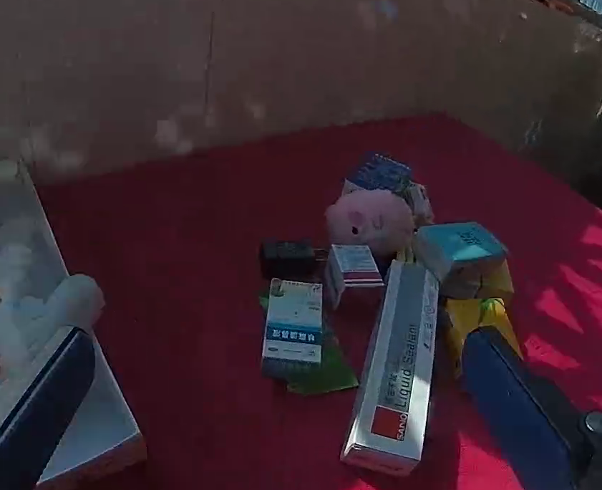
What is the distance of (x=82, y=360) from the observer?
3.86 inches

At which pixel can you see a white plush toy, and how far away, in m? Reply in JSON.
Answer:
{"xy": [19, 308], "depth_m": 0.214}

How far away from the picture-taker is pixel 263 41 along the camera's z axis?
1.489 ft

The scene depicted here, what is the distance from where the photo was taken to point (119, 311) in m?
0.302

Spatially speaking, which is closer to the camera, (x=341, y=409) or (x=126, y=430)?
(x=126, y=430)

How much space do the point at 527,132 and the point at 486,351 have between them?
4.080 feet

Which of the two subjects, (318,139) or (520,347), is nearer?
(520,347)

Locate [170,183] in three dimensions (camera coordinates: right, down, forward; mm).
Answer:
(-133, -61, 432)

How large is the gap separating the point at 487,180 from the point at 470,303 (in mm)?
284

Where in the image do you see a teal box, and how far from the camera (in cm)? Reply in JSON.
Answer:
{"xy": [462, 247], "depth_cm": 35.0}

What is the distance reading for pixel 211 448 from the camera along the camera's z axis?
240 mm

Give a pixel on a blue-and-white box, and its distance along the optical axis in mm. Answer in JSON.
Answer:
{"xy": [293, 326], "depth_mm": 279}

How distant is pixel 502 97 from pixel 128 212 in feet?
2.853

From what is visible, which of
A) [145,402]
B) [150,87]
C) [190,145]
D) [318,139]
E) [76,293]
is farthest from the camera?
[318,139]

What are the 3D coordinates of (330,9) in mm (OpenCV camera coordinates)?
(39, -283, 480)

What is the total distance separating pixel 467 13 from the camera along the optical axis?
2.128 ft

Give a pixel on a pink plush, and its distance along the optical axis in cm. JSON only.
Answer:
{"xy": [369, 218], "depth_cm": 35.7}

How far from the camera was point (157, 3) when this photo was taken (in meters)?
0.353

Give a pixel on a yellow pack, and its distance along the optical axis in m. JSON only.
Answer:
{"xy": [487, 315], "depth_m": 0.321}

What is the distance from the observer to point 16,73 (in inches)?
12.14

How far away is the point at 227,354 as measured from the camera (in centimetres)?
29.4

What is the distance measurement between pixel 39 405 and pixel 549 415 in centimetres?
10.1

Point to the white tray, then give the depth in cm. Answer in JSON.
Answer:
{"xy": [97, 418], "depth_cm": 23.3}
